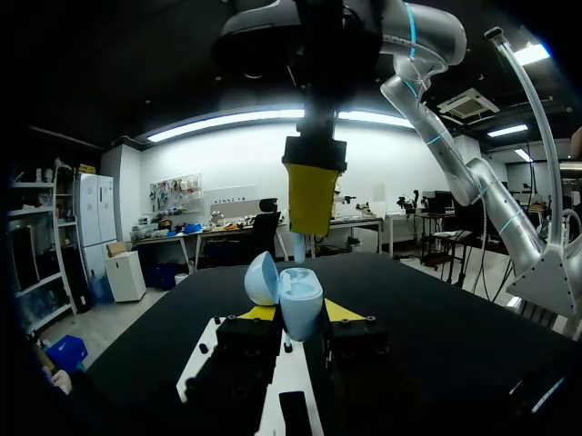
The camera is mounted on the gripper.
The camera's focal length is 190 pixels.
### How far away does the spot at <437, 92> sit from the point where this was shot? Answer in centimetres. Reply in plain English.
Seen from the camera, the spot at <437, 92> lies at a depth of 226.8 cm.

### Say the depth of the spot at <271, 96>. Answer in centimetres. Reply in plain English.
Measured from the camera, the spot at <271, 96> is 258.4 cm away.

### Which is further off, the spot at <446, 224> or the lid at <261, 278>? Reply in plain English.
From the camera's viewpoint, the farther of the spot at <446, 224> and the lid at <261, 278> is the spot at <446, 224>.

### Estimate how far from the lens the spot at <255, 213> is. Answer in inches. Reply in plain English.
Measured from the camera, the spot at <255, 213> is 116.4 in away.

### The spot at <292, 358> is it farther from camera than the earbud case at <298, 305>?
yes

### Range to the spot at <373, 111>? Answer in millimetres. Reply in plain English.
In this image, the depth of the spot at <373, 111> is roughly 2545 mm.

